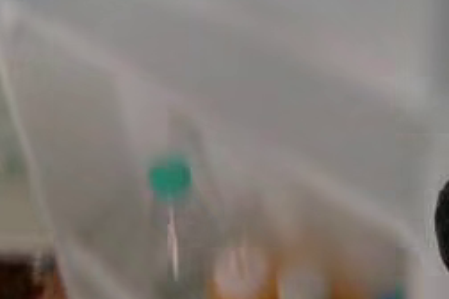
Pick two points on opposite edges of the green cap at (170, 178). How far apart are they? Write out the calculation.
Actual span: about 3.4 cm
Edge pixels: (170, 155), (170, 202)
Span in pixels = 202 - 155 = 47 px
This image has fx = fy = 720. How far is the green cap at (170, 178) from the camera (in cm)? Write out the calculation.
Depth = focal length * actual span / span in pixels = 720 * 3.4 / 47 = 52.1 cm
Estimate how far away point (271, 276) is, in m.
0.50
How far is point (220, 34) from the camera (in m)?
0.41
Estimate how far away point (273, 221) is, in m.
0.48
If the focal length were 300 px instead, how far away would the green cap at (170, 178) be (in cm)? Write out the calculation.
Depth = focal length * actual span / span in pixels = 300 * 3.4 / 47 = 21.7 cm
